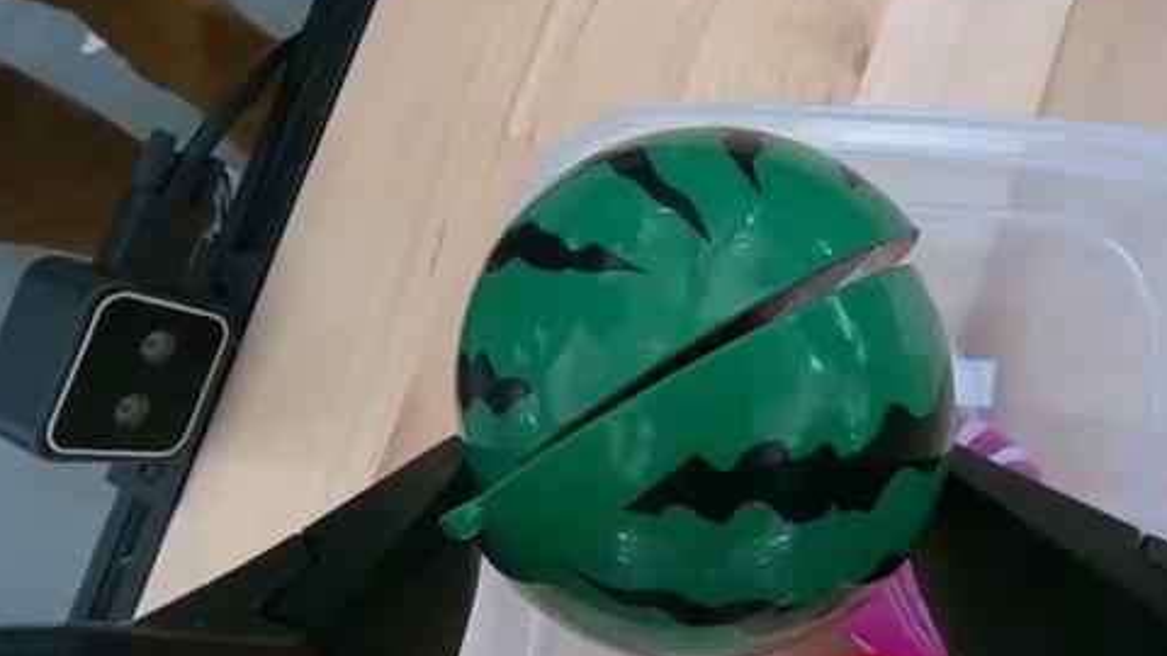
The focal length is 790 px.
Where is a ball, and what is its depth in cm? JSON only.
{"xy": [703, 353], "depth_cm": 7.7}
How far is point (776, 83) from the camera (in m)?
0.223
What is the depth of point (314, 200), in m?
0.247
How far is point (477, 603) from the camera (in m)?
0.219
